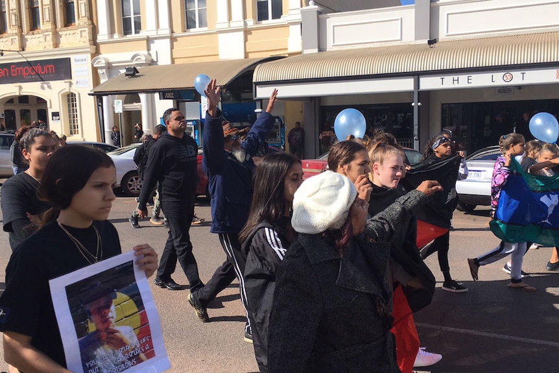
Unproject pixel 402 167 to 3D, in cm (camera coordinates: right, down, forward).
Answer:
(84, -13, 357)

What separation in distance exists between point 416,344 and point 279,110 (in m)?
17.3

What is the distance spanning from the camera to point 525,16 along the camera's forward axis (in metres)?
14.8

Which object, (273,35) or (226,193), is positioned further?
(273,35)

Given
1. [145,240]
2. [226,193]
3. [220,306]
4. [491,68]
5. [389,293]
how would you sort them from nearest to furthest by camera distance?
1. [389,293]
2. [226,193]
3. [220,306]
4. [145,240]
5. [491,68]

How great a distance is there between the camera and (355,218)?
2.05 meters

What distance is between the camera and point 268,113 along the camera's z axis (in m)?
4.95

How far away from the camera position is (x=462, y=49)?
13883mm

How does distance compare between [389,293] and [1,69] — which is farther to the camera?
[1,69]

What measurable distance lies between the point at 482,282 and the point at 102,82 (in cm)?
2074

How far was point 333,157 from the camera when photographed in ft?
11.1

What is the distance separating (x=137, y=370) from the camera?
1.97 metres

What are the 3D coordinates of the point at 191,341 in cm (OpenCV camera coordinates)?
(-76, 134, 450)

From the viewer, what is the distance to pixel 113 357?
191 cm

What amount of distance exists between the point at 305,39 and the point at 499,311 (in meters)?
14.5

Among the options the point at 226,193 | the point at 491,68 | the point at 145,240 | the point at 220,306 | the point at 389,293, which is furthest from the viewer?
the point at 491,68

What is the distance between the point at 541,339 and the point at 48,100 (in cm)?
2509

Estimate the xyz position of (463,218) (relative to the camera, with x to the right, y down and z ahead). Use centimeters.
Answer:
(350, 61, 986)

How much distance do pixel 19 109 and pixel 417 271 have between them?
29501mm

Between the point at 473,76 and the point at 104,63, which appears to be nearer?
the point at 473,76

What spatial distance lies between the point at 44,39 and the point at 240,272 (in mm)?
24254

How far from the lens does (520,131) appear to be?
53.5ft

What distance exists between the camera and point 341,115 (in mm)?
6742
